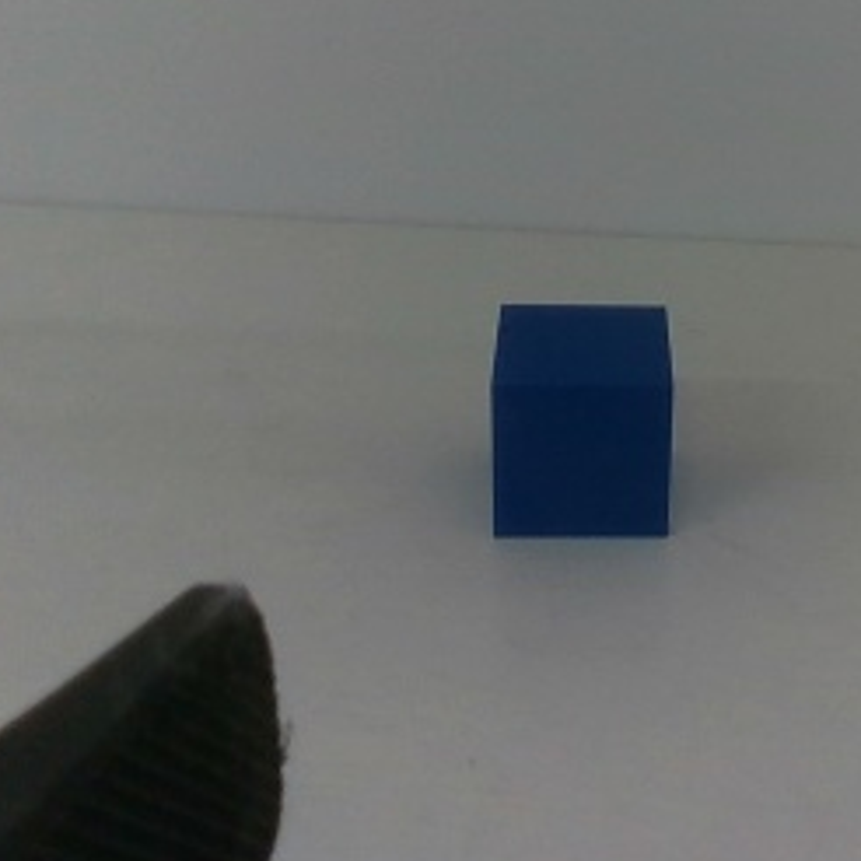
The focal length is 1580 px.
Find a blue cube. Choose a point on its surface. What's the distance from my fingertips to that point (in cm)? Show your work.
Where the fingertips would meet: at (753, 704), depth: about 11.9 cm
Blue cube: at (579, 418), depth: about 43.5 cm
Ahead = object depth - fingertip depth = 43.5 - 11.9 = 31.6 cm
Right of the fingertips: about -2.8 cm
Down from the fingertips: about 0.7 cm
Straight-line distance = sqrt(ahead^2 + right^2 + down^2) = sqrt(31.6^2 + (-2.8)^2 + 0.7^2) = 31.7 cm
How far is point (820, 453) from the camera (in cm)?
50.8
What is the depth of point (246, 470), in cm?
48.4
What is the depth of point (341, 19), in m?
0.64
